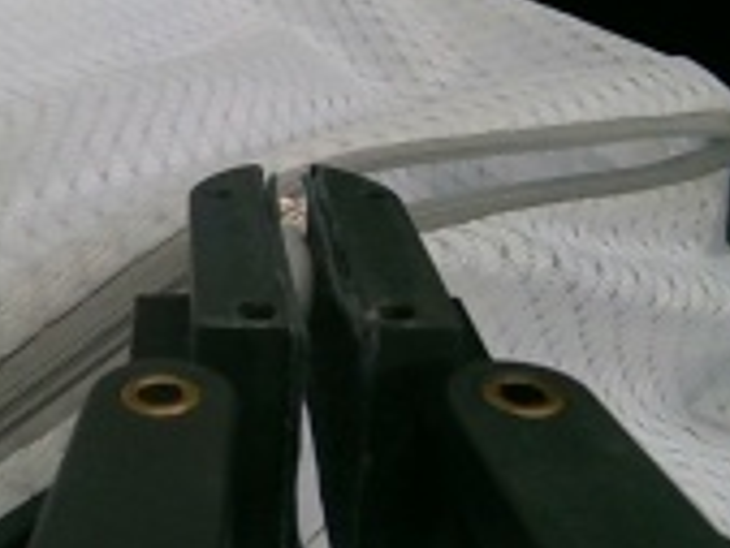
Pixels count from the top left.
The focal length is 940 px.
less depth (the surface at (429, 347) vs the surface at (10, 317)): The surface at (429, 347).
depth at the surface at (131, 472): 2.4 in.
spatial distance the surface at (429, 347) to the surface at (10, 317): 2.5 in.
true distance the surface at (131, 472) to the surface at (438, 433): 1.0 in.
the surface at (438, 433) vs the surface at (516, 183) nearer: The surface at (438, 433).
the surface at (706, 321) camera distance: 9.0 in.
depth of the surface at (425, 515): 3.2 in.
